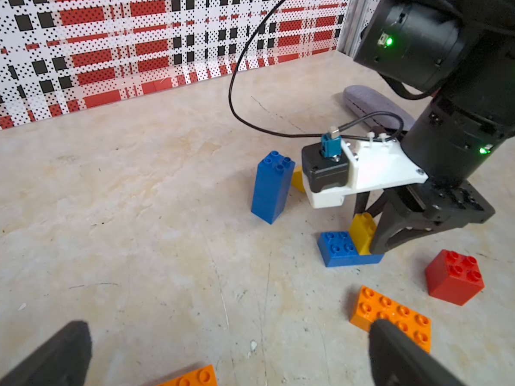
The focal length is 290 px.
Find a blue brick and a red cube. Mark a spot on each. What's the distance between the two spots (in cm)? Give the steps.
Blue brick: at (275, 169), depth ≈ 31.8 cm
Red cube: at (453, 275), depth ≈ 28.3 cm
Offset in the image plane ≈ 19.3 cm
Depth offset = 31.8 − 28.3 = 3.5 cm
Straight-line distance = √(offset in the image plane² + depth offset²) = √(19.3² + 3.5²) = 19.6 cm
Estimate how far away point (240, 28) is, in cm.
66.5
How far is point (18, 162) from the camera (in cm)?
41.6
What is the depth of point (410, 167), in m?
0.251
